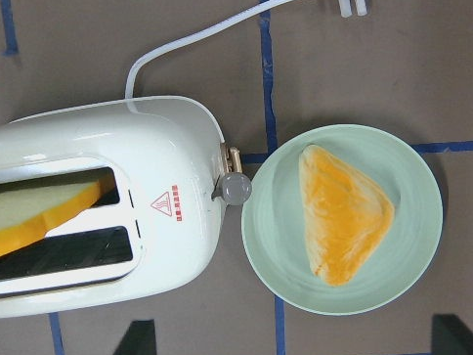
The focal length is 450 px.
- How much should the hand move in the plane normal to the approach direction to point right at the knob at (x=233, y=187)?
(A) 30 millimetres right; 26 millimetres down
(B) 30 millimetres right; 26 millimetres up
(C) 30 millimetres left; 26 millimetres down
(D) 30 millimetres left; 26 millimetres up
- (D)
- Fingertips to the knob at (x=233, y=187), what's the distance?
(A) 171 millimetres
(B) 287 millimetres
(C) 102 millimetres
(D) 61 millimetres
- (A)
